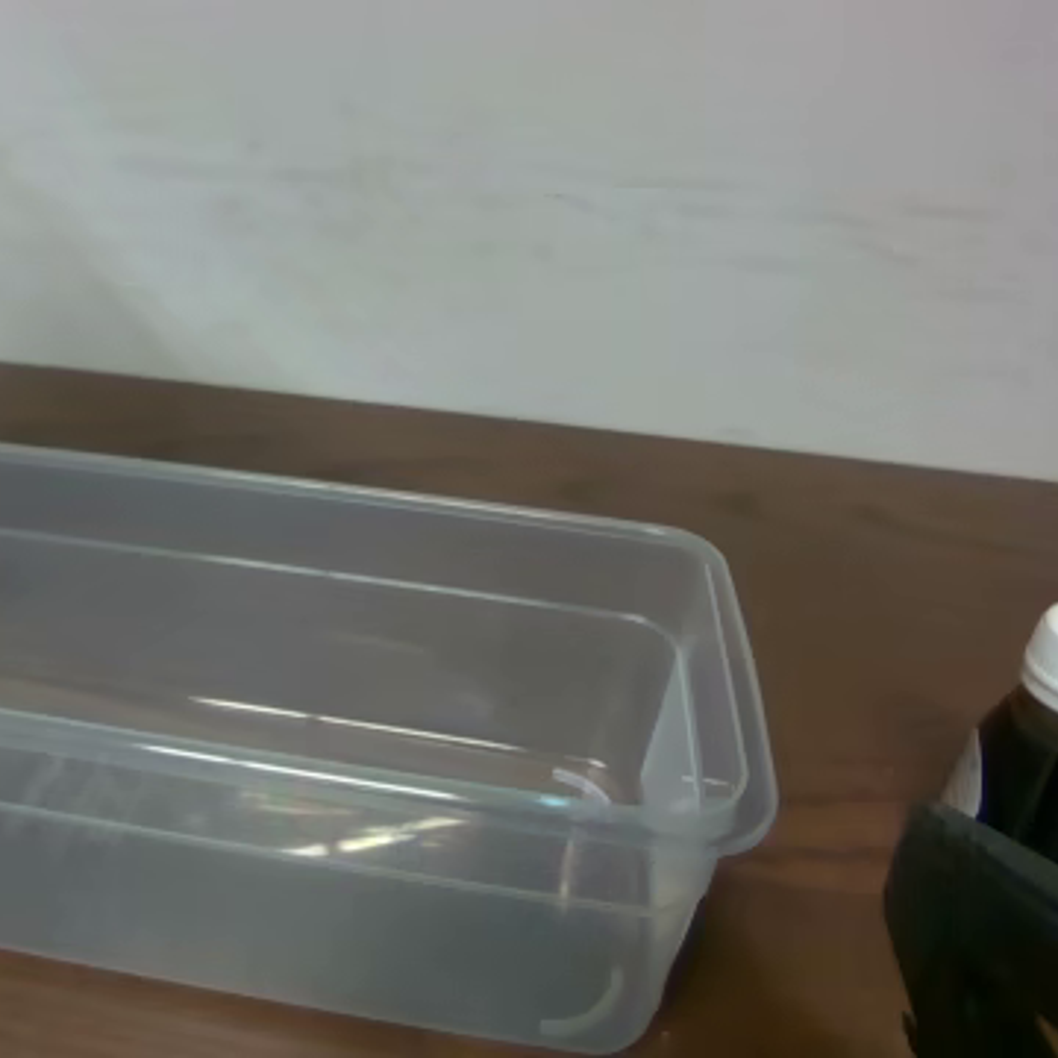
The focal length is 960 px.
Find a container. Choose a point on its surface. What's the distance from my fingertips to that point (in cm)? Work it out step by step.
Where the fingertips would meet: pixel (412, 875), depth ≈ 9.5 cm
Container: pixel (327, 736), depth ≈ 35.4 cm
Forward = object depth - fingertip depth = 35.4 - 9.5 = 25.9 cm
Right of the fingertips ≈ -3.2 cm
Down from the fingertips ≈ 4.4 cm
Distance = √(forward² + right² + down²) = √(25.9² + (-3.2)² + 4.4²) = 26.5 cm
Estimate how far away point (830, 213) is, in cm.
53.4
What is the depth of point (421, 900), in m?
0.220
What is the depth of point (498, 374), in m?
0.607
